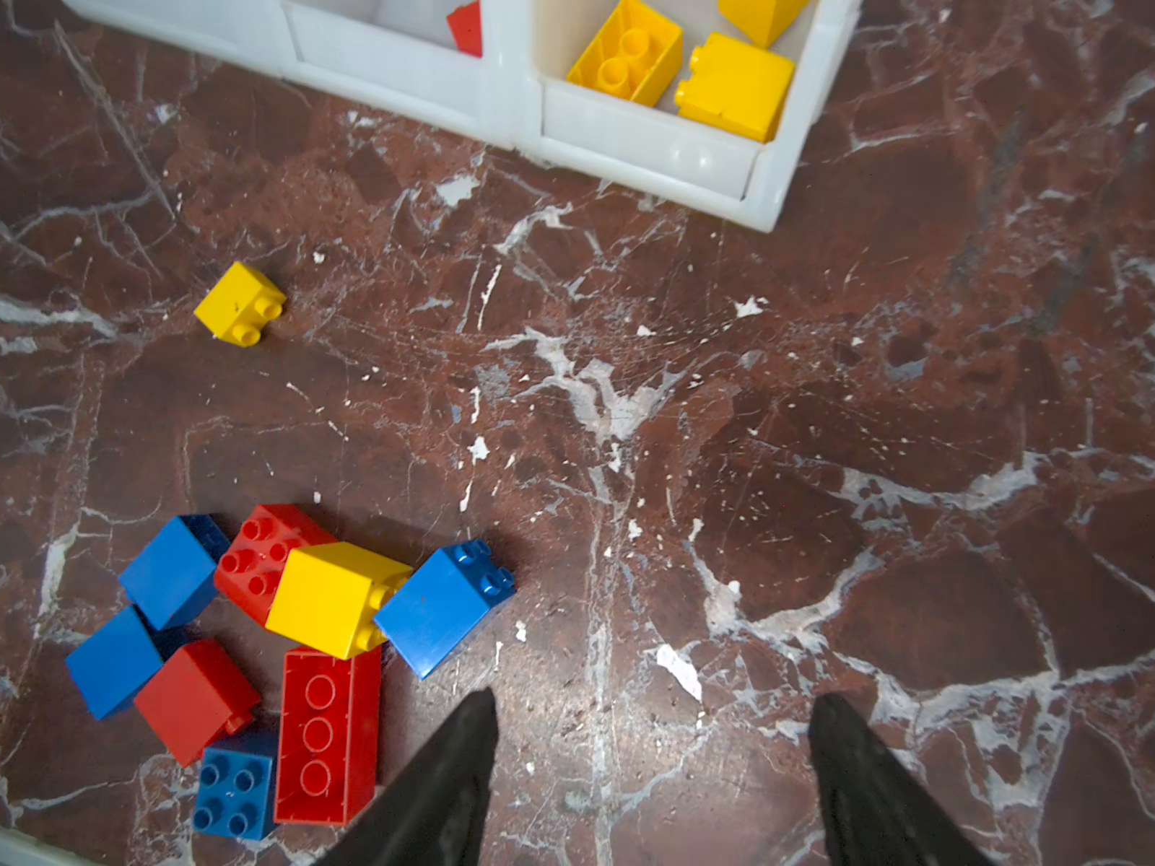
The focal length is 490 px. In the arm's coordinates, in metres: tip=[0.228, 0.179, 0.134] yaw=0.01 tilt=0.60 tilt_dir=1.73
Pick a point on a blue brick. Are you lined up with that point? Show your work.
Blue brick: pixel (455, 590)
Going straight down, the gripper lands at: (670, 590)
Error right in the image: about -0.085 m
Error up in the image: about 0.005 m
Image right, in the arm's axes = (cos(yaw), sin(yaw)) = (cos(0.01), sin(0.01)) = (1.000, 0.010)
Image up, in the arm's axes = (-sin(yaw), cos(yaw)) = (-0.010, 1.000)
Move = error right * image right + error up * image up = -0.085 * (1.000, 0.010) + 0.005 * (-0.010, 1.000) = (-0.085, 0.004) m
Target = tip + move = (0.228, 0.179) + (-0.085, 0.004) = (0.143, 0.183) m
Length of the move = sqrt((-0.085)^2 + 0.004^2) = 0.085 m
Lined up (within 0.02 m)? 0.085 >= 0.02, so no
